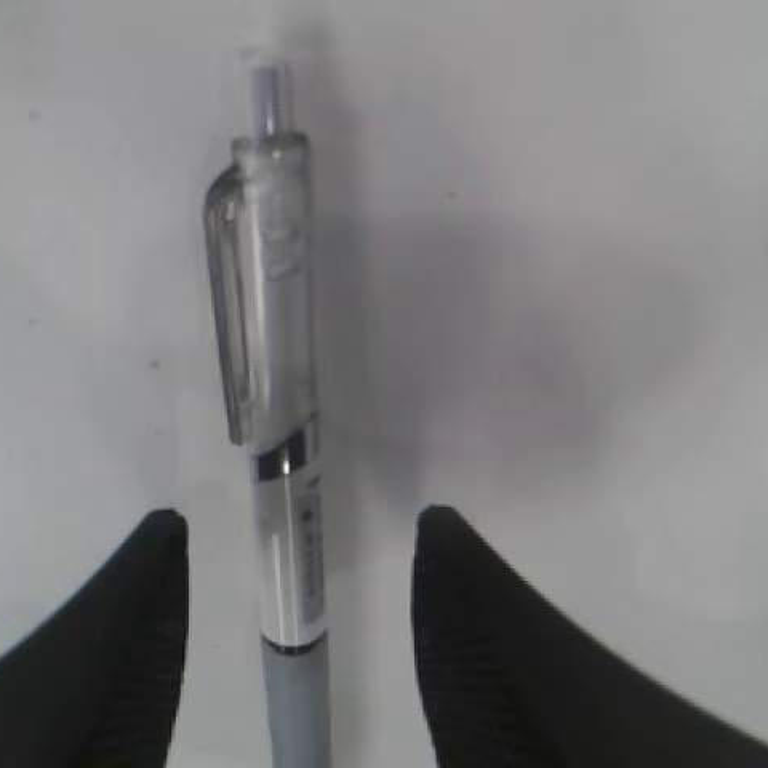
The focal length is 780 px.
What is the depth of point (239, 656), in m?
0.147
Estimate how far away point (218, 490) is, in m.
0.135
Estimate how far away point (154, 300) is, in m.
0.124
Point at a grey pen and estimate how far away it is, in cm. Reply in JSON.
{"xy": [258, 200], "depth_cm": 11.3}
